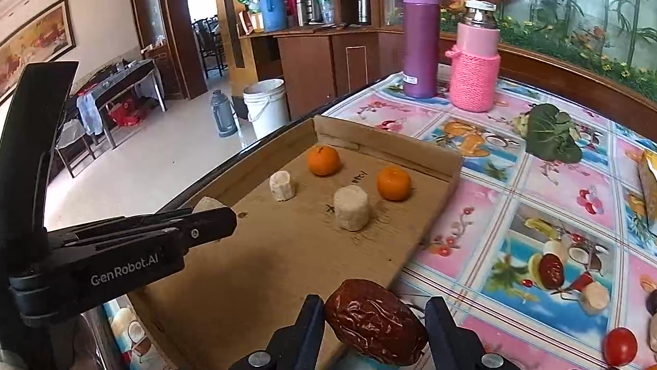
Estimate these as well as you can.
First claim: the wrinkled date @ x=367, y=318 is not nearer the camera than the small orange @ x=394, y=183. Second claim: the small orange @ x=394, y=183 is not nearer the camera than the wrinkled date. Which is accurate, the second claim or the first claim?
=> The second claim
If the arm drove the camera straight at either of the wrinkled date or the small orange @ x=394, y=183 at the same speed, which would leave less time to stop before impact?
=> The wrinkled date
Measuring in pixels up from the bottom edge of the photo, is the wrinkled date at a lesser height than the small orange @ x=394, y=183?
=> Yes
